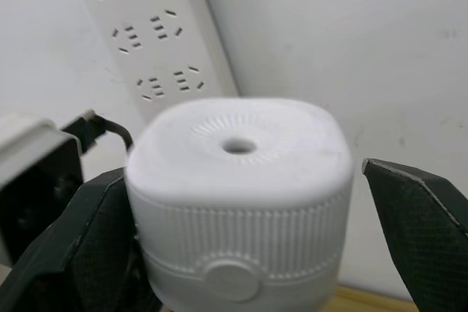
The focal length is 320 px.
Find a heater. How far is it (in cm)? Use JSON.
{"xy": [240, 188], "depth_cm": 6.6}
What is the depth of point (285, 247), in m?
0.067
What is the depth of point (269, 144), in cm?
8.3
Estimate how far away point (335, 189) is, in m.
0.071
